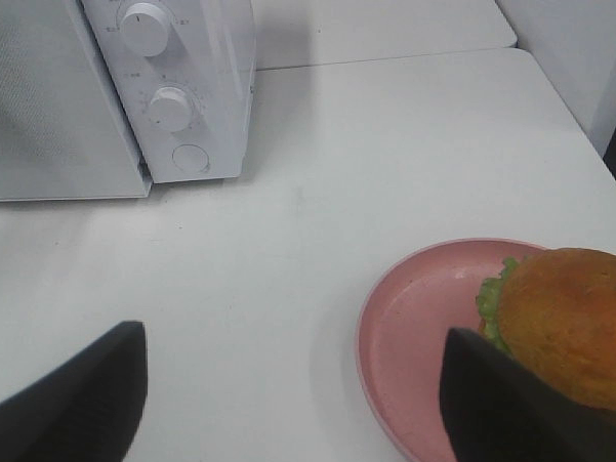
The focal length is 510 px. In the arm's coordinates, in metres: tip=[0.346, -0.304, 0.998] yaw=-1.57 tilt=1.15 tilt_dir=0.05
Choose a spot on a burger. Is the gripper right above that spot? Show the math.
Burger: pixel (570, 319)
Spot straight below the gripper: below the image
Error right in the image ≈ 0.150 m
Error up in the image ≈ 0.112 m
Image right, in the arm's axes = (cos(yaw), sin(yaw)) = (cos(-1.57), sin(-1.57)) = (0.001, -1.000)
Image up, in the arm's axes = (-sin(yaw), cos(yaw)) = (1.000, 0.001)
Move = error right · image right + error up · image up = 0.150 · (0.001, -1.000) + 0.112 · (1.000, 0.001) = (0.112, -0.150) m
Target = tip + move = (0.346, -0.304) + (0.112, -0.150) = (0.458, -0.454) m
Distance to move = √(0.112² + (-0.150)²) = 0.187 m
Lined up (within 0.02 m)? 0.187 ≥ 0.02, so no
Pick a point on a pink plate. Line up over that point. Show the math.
Pink plate: pixel (411, 359)
Spot straight below the gripper: below the image
Error right in the image ≈ 0.068 m
Error up in the image ≈ 0.136 m
Image right, in the arm's axes = (cos(yaw), sin(yaw)) = (cos(-1.57), sin(-1.57)) = (0.001, -1.000)
Image up, in the arm's axes = (-sin(yaw), cos(yaw)) = (1.000, 0.001)
Move = error right · image right + error up · image up = 0.068 · (0.001, -1.000) + 0.136 · (1.000, 0.001) = (0.136, -0.068) m
Target = tip + move = (0.346, -0.304) + (0.136, -0.068) = (0.482, -0.372) m
Distance to move = √(0.136² + (-0.068)²) = 0.152 m
Lined up before moving (within 0.02 m)? 0.152 ≥ 0.02, so no
